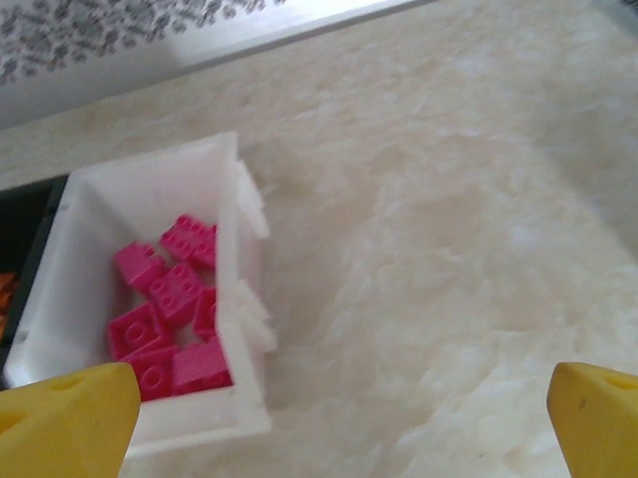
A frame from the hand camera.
(1) Compute the distance along the gripper's forward axis from the finger tips to the pink lego at (139, 331). (in centimeters)
Solution: About 14.9cm, forward only.
(2) In order to align with the pink brick at (141, 267), should the arm translate left or right?
Solution: For the pink brick at (141, 267), it's left.
(3) Would the gripper have to move left or right to meet the pink lego at (139, 331)?
Solution: Left, no doubt.
(4) After going 30cm forward, am I still short of the pink brick at (141, 267)?
Solution: No
